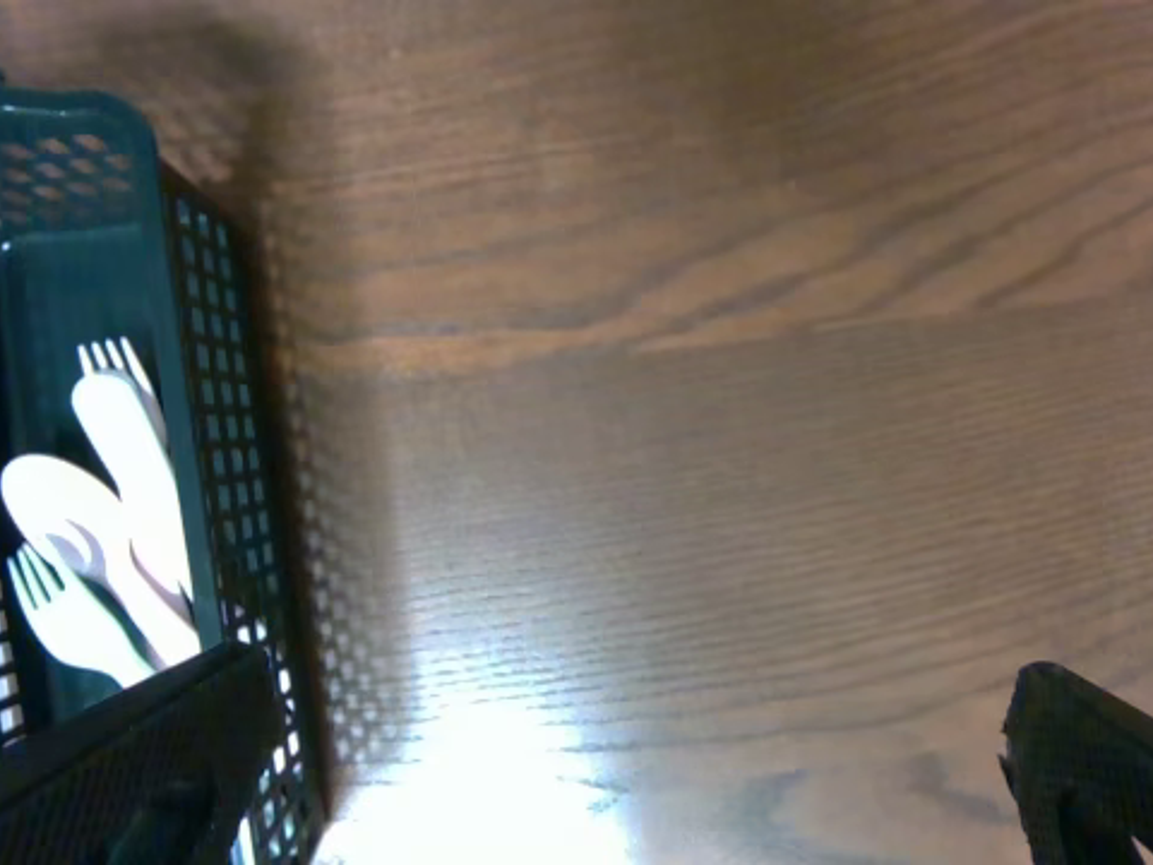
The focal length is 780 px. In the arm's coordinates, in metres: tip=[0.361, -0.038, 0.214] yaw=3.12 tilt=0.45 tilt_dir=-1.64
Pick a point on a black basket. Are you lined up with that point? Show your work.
Black basket: at (51, 248)
Going straight down, the gripper lands at: (623, 526)
Offset right in the picture ≈ -0.230 m
Offset up in the picture ≈ 0.111 m
Picture right, in the arm's axes = (cos(yaw), sin(yaw)) = (cos(3.12), sin(3.12)) = (-1.000, 0.022)
Picture up, in the arm's axes = (-sin(yaw), cos(yaw)) = (-0.022, -1.000)
Move = offset right × picture right + offset up × picture up = -0.230 × (-1.000, 0.022) + 0.111 × (-0.022, -1.000) = (0.228, -0.116) m
New position = tip + move = (0.361, -0.038) + (0.228, -0.116) = (0.589, -0.154) m
Distance to move = √(0.228² + (-0.116)²) = 0.256 m
Lined up (within 0.02 m)? 0.256 ≥ 0.02, so no
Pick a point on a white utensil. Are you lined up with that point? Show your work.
White utensil: at (78, 628)
Going straight down, the gripper lands at: (623, 526)
Offset right in the picture ≈ -0.203 m
Offset up in the picture ≈ -0.035 m
Picture right, in the arm's axes = (cos(yaw), sin(yaw)) = (cos(3.12), sin(3.12)) = (-1.000, 0.022)
Picture up, in the arm's axes = (-sin(yaw), cos(yaw)) = (-0.022, -1.000)
Move = offset right × picture right + offset up × picture up = -0.203 × (-1.000, 0.022) + (-0.035) × (-0.022, -1.000) = (0.204, 0.031) m
New position = tip + move = (0.361, -0.038) + (0.204, 0.031) = (0.565, -0.007) m
Distance to move = √(0.204² + 0.031²) = 0.206 m
Lined up (within 0.02 m)? 0.206 ≥ 0.02, so no
